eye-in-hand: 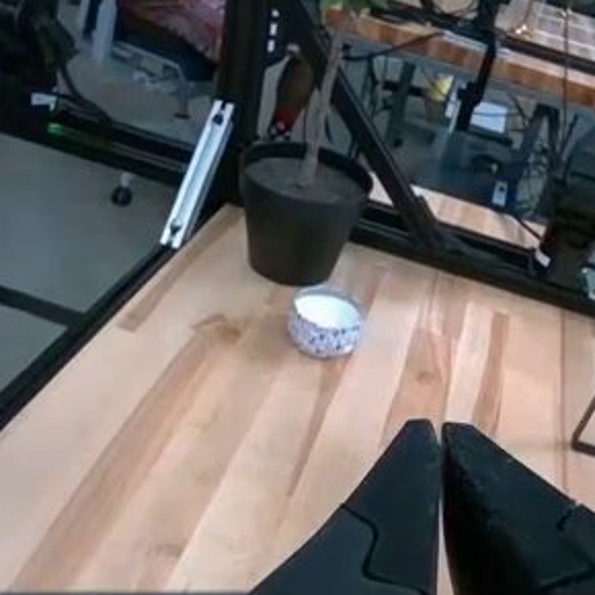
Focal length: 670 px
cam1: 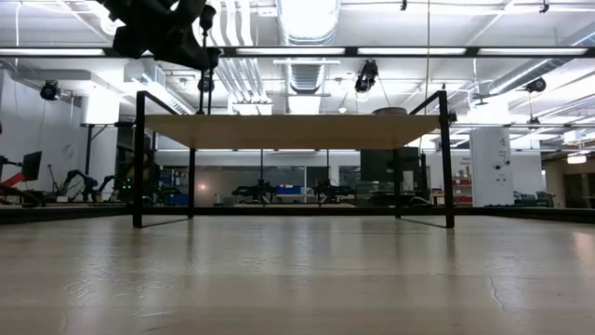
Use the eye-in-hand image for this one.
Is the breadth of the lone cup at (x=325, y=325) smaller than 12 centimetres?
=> Yes.
